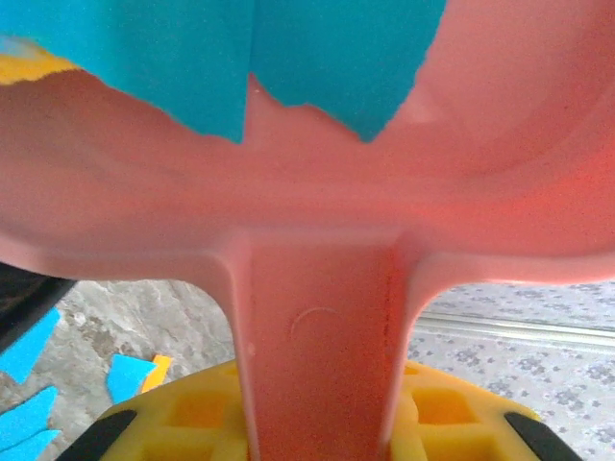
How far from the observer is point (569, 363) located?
2.533 feet

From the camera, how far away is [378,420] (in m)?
0.062

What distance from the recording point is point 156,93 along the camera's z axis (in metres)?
0.074

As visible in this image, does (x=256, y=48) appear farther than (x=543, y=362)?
No

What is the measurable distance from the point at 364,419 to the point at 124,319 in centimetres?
47.7

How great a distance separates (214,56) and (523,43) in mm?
59

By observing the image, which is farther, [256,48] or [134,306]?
[134,306]

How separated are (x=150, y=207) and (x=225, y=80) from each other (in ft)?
0.095

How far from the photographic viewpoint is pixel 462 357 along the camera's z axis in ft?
2.697

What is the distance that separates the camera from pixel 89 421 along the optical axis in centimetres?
42.1

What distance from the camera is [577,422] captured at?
2.439 ft

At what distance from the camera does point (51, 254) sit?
0.052 metres

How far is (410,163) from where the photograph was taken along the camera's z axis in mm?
77

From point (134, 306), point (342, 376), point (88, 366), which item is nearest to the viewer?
point (342, 376)

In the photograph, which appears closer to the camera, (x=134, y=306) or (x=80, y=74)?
(x=80, y=74)

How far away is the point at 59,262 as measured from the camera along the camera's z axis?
52 mm

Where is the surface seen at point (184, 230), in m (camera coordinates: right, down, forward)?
(-0.020, 0.000, 0.061)

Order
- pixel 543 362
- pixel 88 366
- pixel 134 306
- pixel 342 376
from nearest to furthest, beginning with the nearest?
pixel 342 376
pixel 88 366
pixel 134 306
pixel 543 362

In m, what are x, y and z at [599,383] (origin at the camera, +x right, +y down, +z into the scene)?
(0.577, 0.307, 0.750)

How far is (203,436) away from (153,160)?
5.3cm

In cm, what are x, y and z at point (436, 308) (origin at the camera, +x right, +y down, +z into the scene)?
(28.1, 17.5, 84.8)

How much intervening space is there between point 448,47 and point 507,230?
37 millimetres

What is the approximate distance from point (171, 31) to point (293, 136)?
1.18 inches
